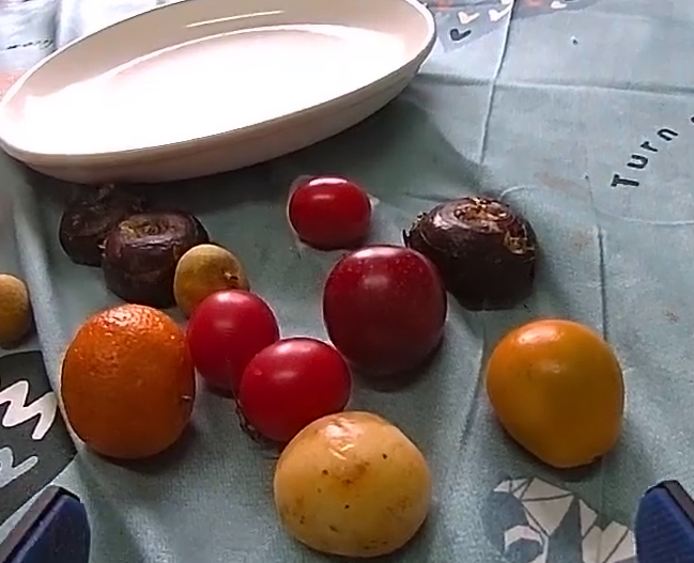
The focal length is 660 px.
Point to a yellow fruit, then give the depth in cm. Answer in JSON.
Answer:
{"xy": [351, 485], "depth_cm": 14.4}

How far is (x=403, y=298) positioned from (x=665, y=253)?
10.7cm

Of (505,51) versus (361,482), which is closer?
(361,482)

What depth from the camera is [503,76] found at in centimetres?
35.5

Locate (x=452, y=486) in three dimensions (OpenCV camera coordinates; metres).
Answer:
(0.028, 0.054, 0.167)

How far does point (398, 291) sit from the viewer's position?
19.2 centimetres

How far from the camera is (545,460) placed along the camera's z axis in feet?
0.557

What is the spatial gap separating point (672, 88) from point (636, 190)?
4.09 inches

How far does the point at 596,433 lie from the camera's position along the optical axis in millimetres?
162

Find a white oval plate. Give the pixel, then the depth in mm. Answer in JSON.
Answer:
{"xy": [375, 13], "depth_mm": 401}

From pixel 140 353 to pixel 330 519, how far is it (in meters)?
0.070

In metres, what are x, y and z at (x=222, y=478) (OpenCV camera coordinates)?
(-0.037, 0.057, 0.184)

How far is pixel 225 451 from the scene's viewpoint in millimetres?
192

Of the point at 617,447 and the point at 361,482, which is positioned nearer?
the point at 361,482

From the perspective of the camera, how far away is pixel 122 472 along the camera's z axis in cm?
17.9

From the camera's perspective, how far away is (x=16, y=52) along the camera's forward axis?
492mm

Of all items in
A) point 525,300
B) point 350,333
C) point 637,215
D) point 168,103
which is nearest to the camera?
point 350,333

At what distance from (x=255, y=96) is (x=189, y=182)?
8.4cm

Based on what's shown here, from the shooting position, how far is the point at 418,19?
1.194 feet
